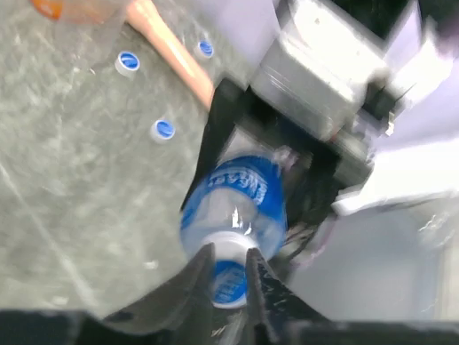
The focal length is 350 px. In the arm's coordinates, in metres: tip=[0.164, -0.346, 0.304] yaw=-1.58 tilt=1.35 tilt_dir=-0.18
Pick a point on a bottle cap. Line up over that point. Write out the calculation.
Bottle cap: at (127, 64)
Spot straight below the gripper: (72, 314)
Gap right in the picture: about -0.002 m
Gap up in the picture: about 0.328 m
Picture right, in the arm's axes = (cos(yaw), sin(yaw)) = (cos(-1.58), sin(-1.58)) = (-0.009, -1.000)
Picture up, in the arm's axes = (-sin(yaw), cos(yaw)) = (1.000, -0.009)
Move = gap right * picture right + gap up * picture up = -0.002 * (-0.009, -1.000) + 0.328 * (1.000, -0.009) = (0.328, -0.001) m
New position = tip + move = (0.164, -0.346) + (0.328, -0.001) = (0.492, -0.347) m
Length of the move = sqrt(0.328^2 + (-0.001)^2) = 0.328 m
Lined up to begin with (within 0.02 m)? 0.328 >= 0.02, so no
